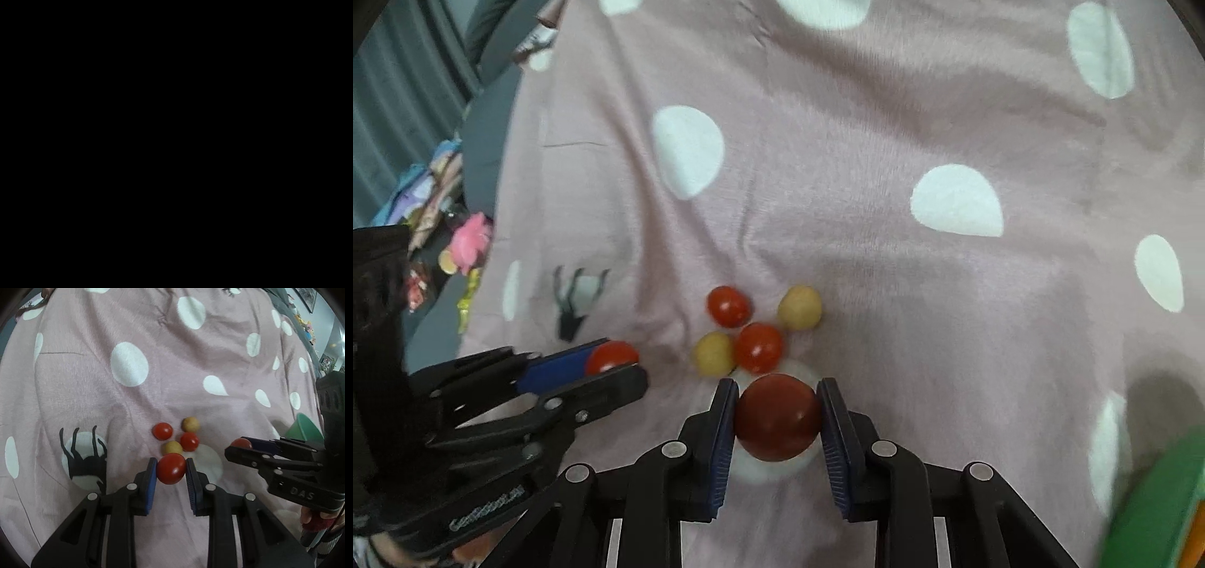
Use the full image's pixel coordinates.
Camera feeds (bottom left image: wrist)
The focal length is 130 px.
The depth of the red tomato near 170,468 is 10.6 cm.
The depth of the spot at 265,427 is 22.2 cm.
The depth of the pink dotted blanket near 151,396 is 19.5 cm.
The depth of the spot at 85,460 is 13.0 cm.
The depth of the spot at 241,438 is 14.2 cm.
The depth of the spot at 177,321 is 17.8 cm.
